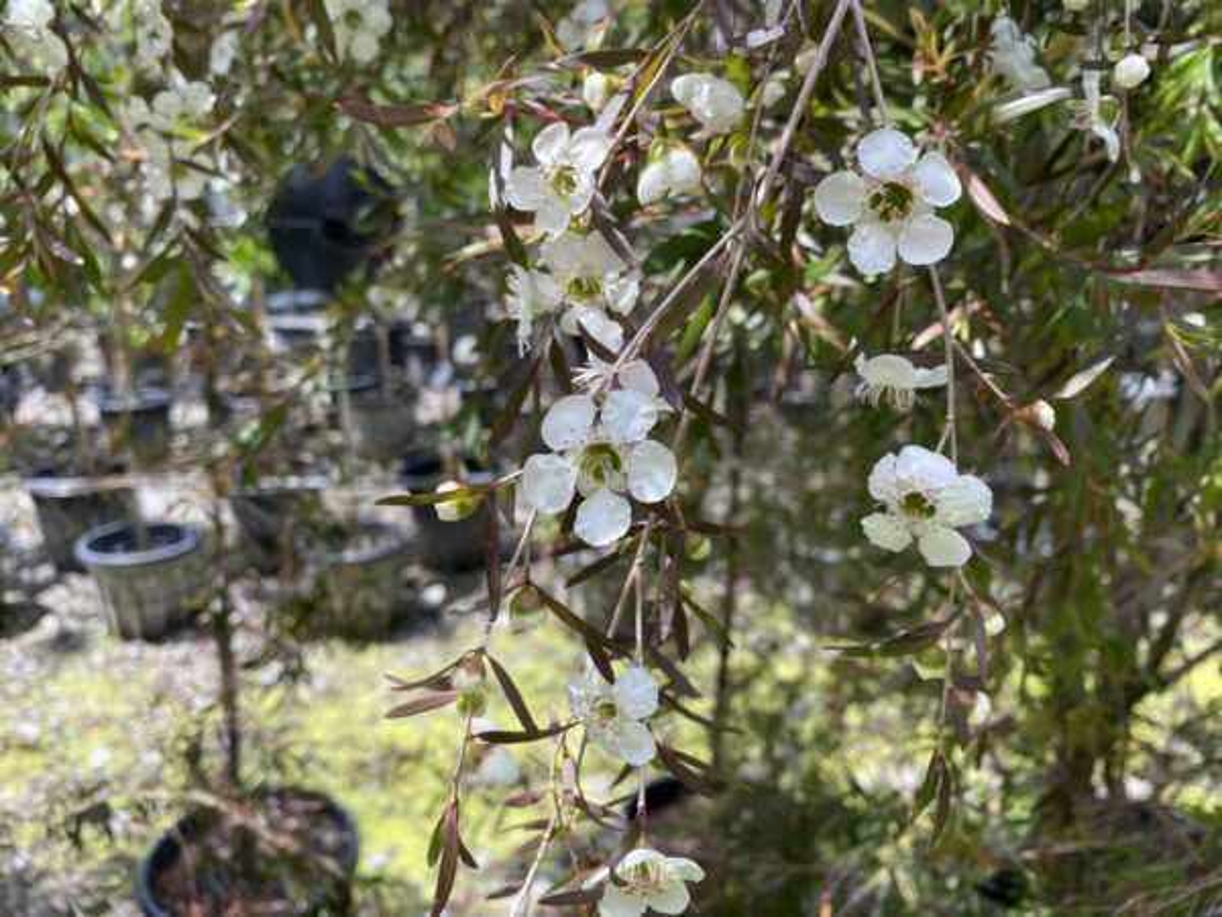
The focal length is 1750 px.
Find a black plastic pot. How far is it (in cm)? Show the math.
Location: (328, 221)
Endpoints: (286, 272), (371, 170)
Size in pixels = sqrt((371 - 286)^2 + (272 - 170)^2) = 133 px
True size: about 26.5 cm
Depth = focal length * true size / size in pixels = 1750 * 26.5 / 133 = 348.7 cm
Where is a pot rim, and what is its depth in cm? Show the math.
Location: (135, 555)
Endpoints: (72, 551), (202, 538)
Size in pixels = sqrt((202 - 72)^2 + (551 - 538)^2) = 131 px
True size: about 31.8 cm
Depth = focal length * true size / size in pixels = 1750 * 31.8 / 131 = 424.8 cm
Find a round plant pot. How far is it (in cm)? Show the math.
Location: (145, 575)
Endpoints: (76, 545), (202, 602)
Size in pixels = sqrt((202 - 76)^2 + (602 - 545)^2) = 138 px
True size: about 32.7 cm
Depth = focal length * true size / size in pixels = 1750 * 32.7 / 138 = 414.7 cm
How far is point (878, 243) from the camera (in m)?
1.92
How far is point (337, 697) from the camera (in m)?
3.85
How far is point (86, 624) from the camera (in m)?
4.28
